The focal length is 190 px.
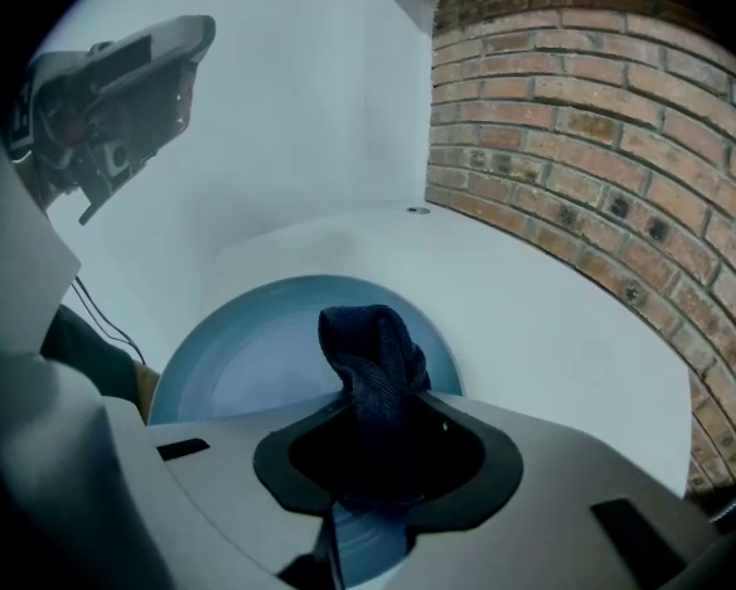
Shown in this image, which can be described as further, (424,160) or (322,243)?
(424,160)

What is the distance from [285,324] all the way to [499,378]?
0.21 m

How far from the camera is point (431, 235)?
36.4 centimetres

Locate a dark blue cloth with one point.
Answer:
(372, 349)

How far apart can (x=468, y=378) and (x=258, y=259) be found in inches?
14.57

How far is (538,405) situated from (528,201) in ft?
1.32

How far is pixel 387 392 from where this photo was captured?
89 millimetres

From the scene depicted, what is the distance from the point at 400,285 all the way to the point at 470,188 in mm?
390

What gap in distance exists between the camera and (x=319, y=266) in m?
0.29

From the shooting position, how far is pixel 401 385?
3.68 inches

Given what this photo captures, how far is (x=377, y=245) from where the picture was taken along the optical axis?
337 millimetres

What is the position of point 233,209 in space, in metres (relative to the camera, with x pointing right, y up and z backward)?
(-0.314, 0.196, -0.380)

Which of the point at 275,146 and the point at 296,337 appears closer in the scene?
the point at 296,337

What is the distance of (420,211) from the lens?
0.49 metres

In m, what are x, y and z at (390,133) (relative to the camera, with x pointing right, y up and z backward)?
(0.051, 0.439, -0.425)

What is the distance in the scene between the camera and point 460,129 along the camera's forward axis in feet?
1.20

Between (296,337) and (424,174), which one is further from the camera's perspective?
(424,174)

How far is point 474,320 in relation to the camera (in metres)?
0.19
